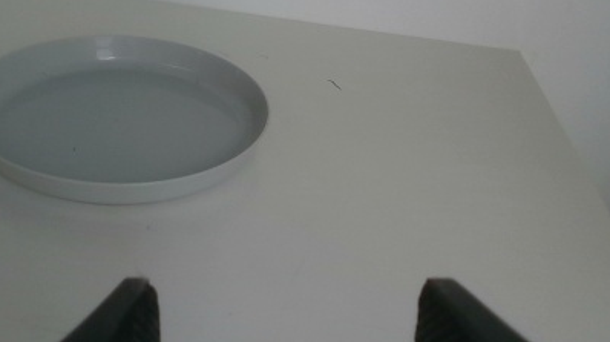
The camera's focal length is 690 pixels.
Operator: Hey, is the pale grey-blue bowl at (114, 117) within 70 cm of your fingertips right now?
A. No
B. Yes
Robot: B
